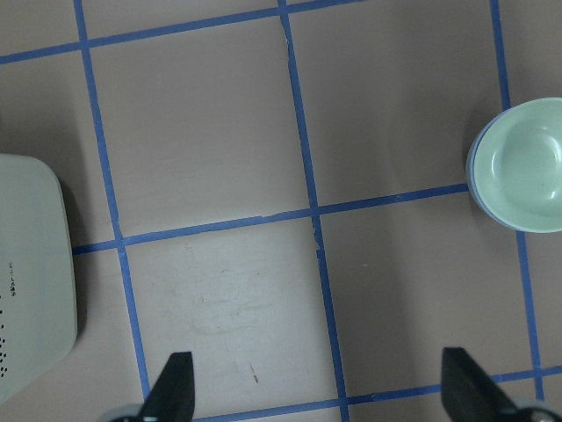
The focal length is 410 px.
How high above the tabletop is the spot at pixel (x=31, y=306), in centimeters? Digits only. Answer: 9.5
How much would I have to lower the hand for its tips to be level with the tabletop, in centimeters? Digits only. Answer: 33.7
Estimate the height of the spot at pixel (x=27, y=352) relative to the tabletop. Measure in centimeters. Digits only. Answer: 10.9
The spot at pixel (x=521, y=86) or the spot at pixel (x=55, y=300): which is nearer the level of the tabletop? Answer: spot at pixel (x=521, y=86)
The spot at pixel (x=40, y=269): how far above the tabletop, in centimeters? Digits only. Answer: 7.5
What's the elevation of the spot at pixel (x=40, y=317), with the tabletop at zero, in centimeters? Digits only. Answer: 8.3
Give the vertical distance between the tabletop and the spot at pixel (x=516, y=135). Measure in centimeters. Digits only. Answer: 2.2
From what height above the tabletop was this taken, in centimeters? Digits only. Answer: 49.4
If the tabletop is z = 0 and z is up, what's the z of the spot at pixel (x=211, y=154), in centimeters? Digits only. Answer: 0.0
